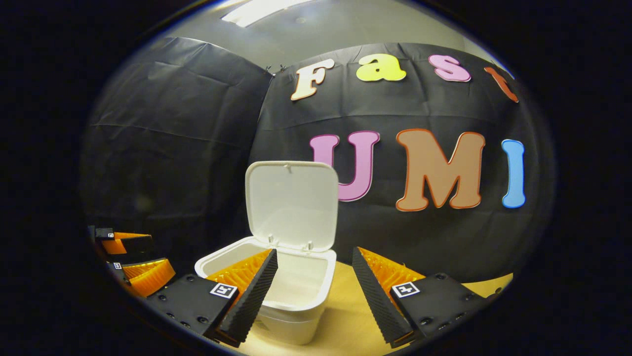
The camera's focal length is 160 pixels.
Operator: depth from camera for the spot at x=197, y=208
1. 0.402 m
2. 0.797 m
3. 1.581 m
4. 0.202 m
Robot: 2.
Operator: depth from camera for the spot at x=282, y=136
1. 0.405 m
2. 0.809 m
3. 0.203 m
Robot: 2.
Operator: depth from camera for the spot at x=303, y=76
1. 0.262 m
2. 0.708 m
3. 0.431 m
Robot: 2.
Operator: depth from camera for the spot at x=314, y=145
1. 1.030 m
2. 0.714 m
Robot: 2.
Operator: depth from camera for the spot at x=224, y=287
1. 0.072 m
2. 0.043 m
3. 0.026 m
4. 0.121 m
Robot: 1.
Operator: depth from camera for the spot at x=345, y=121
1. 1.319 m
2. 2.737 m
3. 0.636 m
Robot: 3.
